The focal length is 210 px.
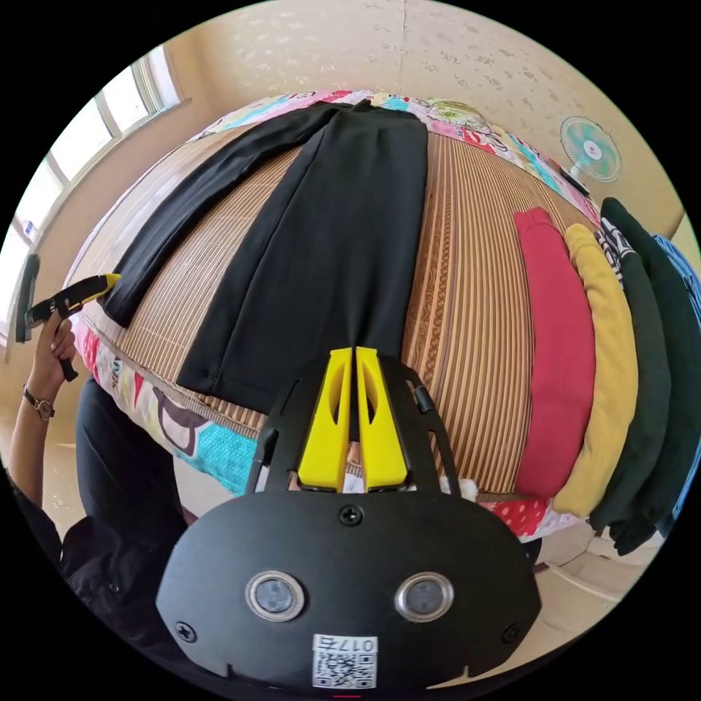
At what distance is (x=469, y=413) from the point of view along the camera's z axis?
0.149 meters

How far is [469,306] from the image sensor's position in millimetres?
176

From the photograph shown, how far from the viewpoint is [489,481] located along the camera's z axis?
13.3 cm

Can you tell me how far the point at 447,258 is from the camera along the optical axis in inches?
7.46

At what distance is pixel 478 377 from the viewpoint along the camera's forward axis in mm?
158

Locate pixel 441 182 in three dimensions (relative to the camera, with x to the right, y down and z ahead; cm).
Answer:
(14.9, -27.9, 23.4)

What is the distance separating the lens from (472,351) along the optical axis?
16.3 centimetres

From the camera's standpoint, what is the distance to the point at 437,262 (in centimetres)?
18.7

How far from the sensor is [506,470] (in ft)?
0.442

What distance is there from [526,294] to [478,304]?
0.294 ft

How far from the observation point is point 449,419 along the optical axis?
14.7 cm

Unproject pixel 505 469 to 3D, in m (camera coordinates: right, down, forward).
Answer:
(0.141, 0.099, 0.135)

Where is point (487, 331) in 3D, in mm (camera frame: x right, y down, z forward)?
(133, -26, 169)

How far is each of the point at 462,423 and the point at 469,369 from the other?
0.046 metres
